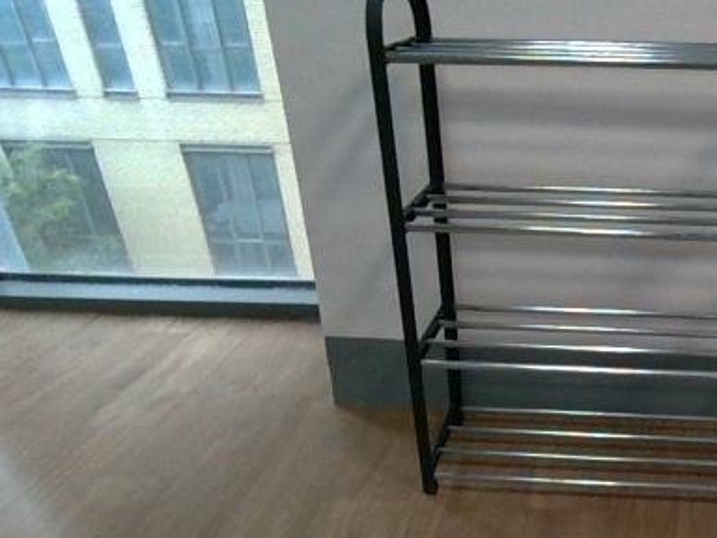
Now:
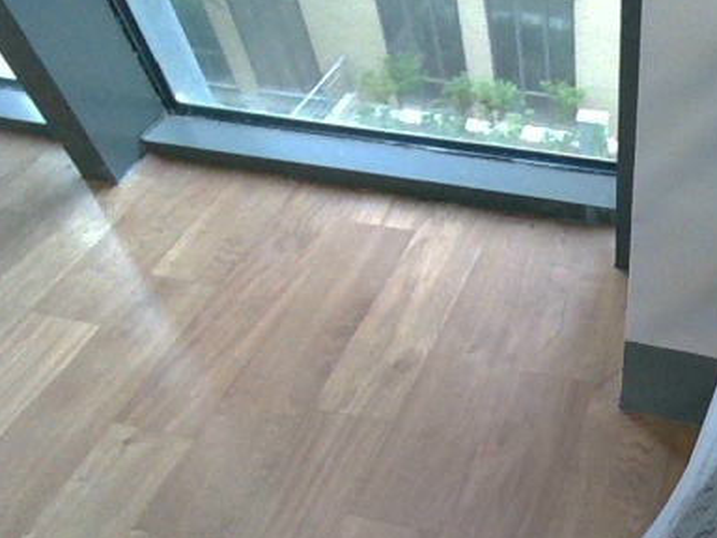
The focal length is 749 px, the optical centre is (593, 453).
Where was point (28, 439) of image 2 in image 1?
out of view
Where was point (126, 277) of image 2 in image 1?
out of view
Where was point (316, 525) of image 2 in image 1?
out of view
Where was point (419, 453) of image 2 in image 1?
out of view
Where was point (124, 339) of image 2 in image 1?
out of view
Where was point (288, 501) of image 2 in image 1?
out of view
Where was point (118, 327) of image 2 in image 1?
out of view
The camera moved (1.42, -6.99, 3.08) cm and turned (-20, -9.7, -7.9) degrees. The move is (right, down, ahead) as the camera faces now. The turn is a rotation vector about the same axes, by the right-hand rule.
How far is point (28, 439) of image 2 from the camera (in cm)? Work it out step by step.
Same point in image 1: out of view, so can't triangulate
Depth ~ 99.7 cm
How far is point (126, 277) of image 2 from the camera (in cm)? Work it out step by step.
Same point in image 1: out of view, so can't triangulate
Depth ~ 120.6 cm
